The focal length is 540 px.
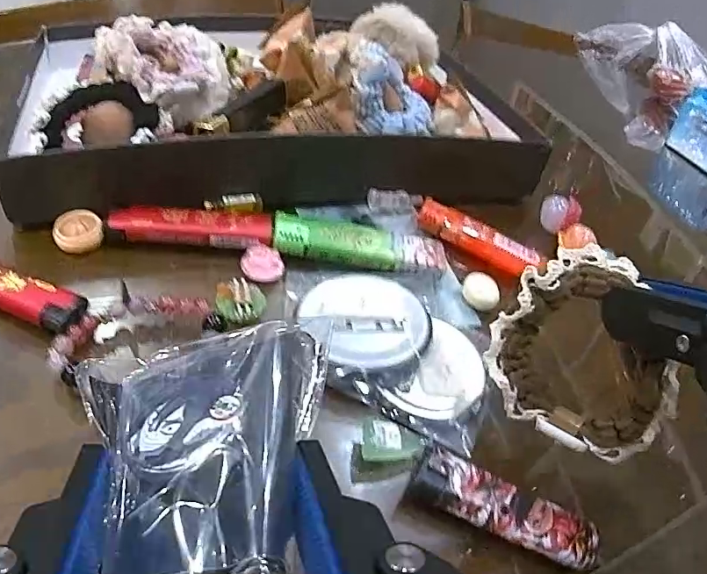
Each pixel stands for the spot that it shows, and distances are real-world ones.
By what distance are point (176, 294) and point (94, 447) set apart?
5.07 inches

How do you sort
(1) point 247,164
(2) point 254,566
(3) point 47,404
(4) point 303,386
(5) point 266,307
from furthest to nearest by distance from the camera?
(1) point 247,164, (5) point 266,307, (3) point 47,404, (4) point 303,386, (2) point 254,566

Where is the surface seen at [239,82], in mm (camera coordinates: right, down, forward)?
(-68, -132, 326)

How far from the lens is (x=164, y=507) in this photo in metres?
0.100

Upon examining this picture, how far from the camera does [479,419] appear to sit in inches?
8.06

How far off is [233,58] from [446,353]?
0.759ft

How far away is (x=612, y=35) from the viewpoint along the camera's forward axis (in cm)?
78.3

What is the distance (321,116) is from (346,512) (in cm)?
22.5

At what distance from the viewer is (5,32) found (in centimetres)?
46.9

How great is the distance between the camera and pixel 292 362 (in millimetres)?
130

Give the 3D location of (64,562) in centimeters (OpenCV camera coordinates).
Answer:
(-4.2, 4.3, 6.7)

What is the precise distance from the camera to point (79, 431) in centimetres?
16.7

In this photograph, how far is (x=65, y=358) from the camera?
0.583 ft

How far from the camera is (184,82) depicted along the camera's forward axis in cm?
25.4

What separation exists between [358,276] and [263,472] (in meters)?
0.138

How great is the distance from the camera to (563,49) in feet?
2.588

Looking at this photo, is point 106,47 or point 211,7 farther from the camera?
point 211,7

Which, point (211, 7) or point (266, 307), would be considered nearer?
point (266, 307)

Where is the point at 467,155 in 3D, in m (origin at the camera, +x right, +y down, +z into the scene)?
(0.067, -0.073, 0.296)

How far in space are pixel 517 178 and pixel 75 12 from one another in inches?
20.29

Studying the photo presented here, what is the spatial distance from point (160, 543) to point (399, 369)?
0.123 metres

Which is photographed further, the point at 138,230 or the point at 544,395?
the point at 138,230

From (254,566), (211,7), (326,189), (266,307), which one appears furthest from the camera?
(211,7)
